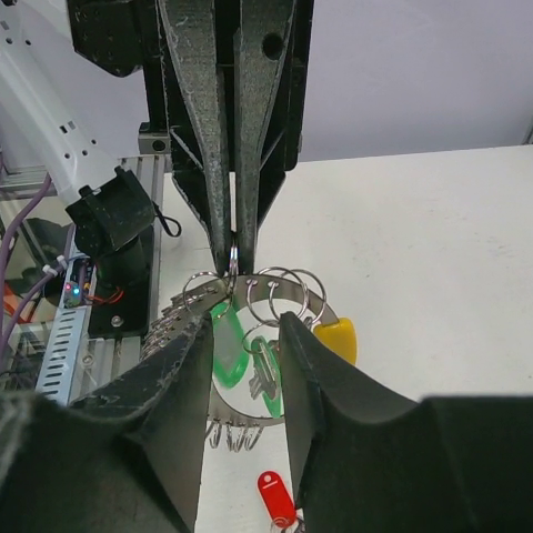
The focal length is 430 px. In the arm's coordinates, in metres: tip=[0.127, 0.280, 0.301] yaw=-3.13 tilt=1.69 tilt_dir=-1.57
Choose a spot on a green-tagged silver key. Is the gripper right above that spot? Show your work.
Green-tagged silver key: pixel (224, 339)
Going straight down, the gripper lands at: (247, 350)
Gap right in the image ≈ -0.009 m
Gap up in the image ≈ 0.003 m
Image right, in the arm's axes = (cos(yaw), sin(yaw)) = (cos(-3.13), sin(-3.13)) = (-1.000, -0.012)
Image up, in the arm's axes = (-sin(yaw), cos(yaw)) = (0.012, -1.000)
Move = gap right × image right + gap up × image up = -0.009 × (-1.000, -0.012) + 0.003 × (0.012, -1.000) = (0.009, -0.003) m
Target = tip + move = (0.127, 0.280) + (0.009, -0.003) = (0.136, 0.277) m
Distance to move = √(0.009² + (-0.003)²) = 0.009 m
Lined up (within 0.02 m)? 0.009 < 0.02, so yes
